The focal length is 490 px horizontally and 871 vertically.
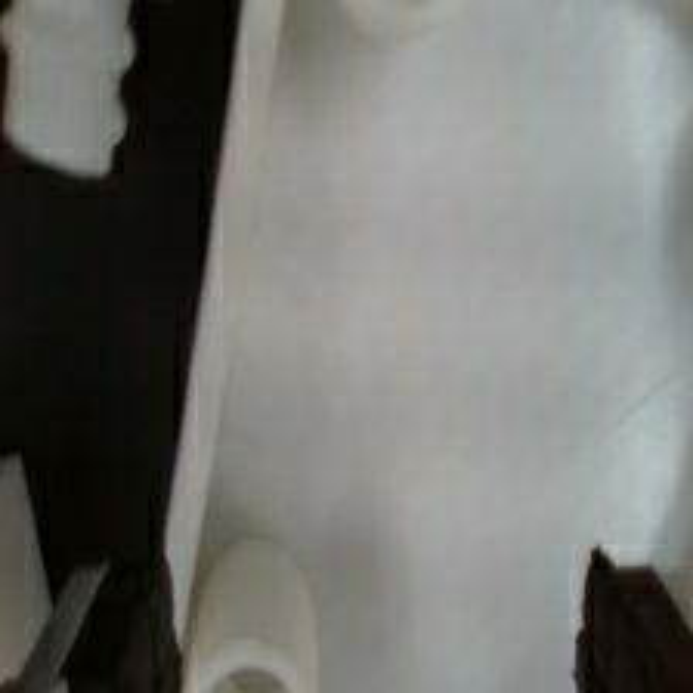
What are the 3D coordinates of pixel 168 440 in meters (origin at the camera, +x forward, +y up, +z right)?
(0.141, -0.016, -0.053)

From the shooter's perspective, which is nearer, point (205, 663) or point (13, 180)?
point (13, 180)

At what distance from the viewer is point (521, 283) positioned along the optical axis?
14.2 cm

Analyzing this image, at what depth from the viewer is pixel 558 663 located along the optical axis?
165 mm

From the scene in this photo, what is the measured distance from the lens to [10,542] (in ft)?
0.449

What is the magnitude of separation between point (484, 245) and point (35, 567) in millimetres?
140

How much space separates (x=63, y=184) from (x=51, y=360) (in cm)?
2.8

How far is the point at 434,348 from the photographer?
0.143 metres

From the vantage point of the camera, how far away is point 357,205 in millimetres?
134

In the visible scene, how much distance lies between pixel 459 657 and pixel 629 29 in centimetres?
11.6

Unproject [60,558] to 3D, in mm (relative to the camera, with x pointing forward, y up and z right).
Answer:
(144, -36, -85)

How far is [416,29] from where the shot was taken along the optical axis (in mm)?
127

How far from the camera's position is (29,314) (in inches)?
5.19

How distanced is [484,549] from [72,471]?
0.406 ft

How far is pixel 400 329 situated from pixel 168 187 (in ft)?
0.220

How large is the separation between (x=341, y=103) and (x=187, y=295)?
52mm

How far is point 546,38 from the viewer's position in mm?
132

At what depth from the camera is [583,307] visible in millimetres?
145

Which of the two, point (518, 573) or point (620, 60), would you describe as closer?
point (620, 60)

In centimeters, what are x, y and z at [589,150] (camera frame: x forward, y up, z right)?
(13.8, 3.0, 6.7)
